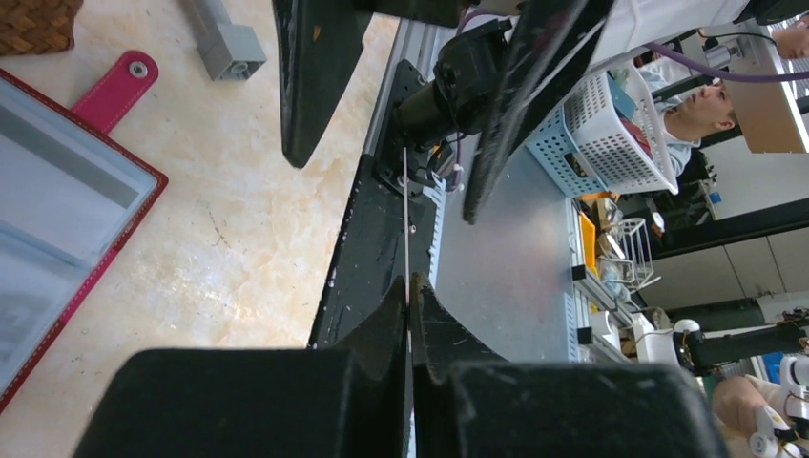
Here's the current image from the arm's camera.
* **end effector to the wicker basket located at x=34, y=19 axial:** 132 mm
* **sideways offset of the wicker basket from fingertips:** 190 mm to the left
